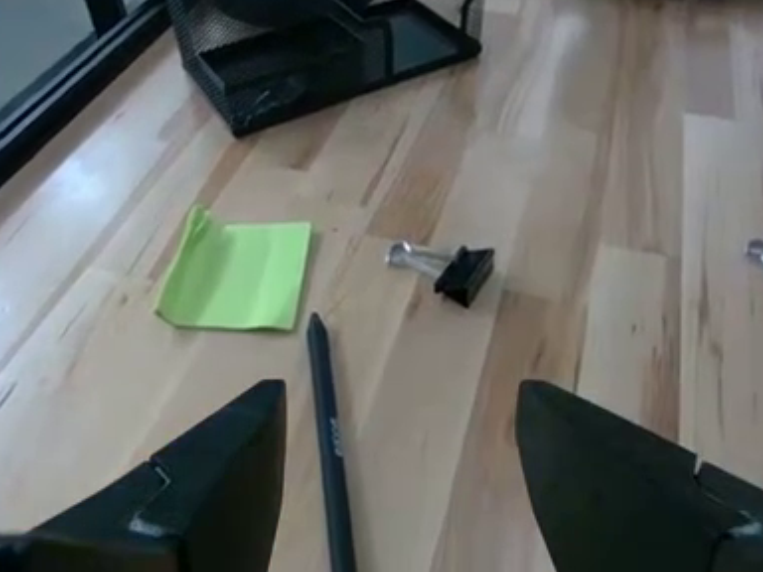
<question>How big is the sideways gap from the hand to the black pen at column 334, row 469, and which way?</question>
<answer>left: 0.8 in</answer>
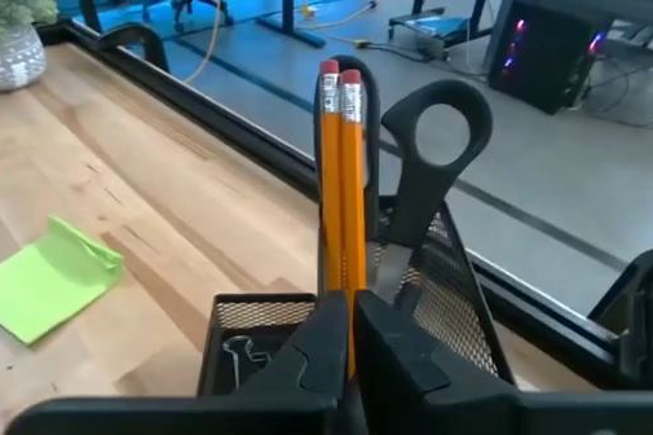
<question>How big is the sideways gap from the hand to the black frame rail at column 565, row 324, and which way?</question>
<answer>right: 5.3 in</answer>
